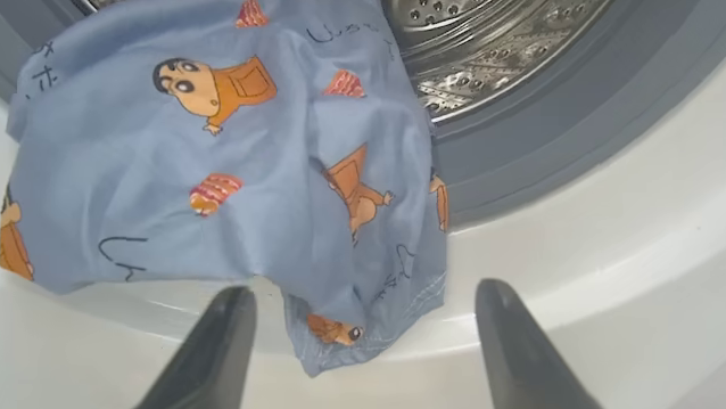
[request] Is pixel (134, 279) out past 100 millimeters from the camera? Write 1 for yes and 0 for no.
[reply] 1
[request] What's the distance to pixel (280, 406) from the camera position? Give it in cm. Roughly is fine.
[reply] I'd say 35 centimeters.
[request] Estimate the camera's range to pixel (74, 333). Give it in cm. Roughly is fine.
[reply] Close to 29 centimeters.
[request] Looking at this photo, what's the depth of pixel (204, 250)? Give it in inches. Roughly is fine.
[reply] Its depth is about 7 inches.
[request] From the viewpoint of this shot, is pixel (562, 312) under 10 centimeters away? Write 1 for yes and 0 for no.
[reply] 0
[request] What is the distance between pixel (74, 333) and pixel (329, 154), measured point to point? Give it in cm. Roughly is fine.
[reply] About 18 centimeters apart.
